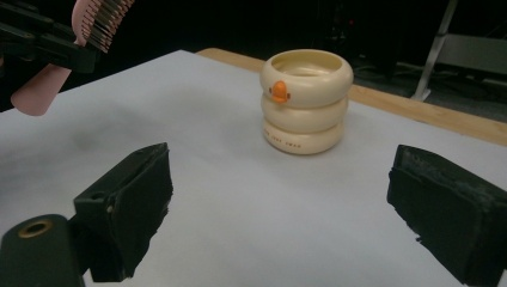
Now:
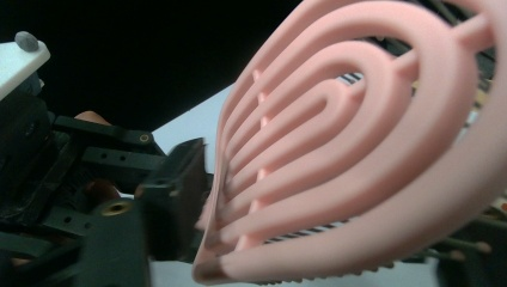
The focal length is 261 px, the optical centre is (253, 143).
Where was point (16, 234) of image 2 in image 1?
out of view
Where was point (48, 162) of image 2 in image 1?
out of view
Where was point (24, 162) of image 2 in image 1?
out of view
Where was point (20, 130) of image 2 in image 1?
out of view
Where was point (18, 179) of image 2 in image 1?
out of view
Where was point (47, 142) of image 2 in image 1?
out of view
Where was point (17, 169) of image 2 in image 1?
out of view
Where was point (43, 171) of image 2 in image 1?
out of view
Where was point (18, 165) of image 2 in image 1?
out of view
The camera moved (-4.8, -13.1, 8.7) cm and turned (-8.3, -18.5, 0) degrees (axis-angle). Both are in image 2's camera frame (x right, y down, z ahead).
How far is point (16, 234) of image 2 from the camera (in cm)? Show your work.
Match in image 1: out of view, so can't triangulate
Depth ≈ 10.6 cm
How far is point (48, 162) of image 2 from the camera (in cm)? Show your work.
Match in image 1: out of view, so can't triangulate
Depth ≈ 12.4 cm
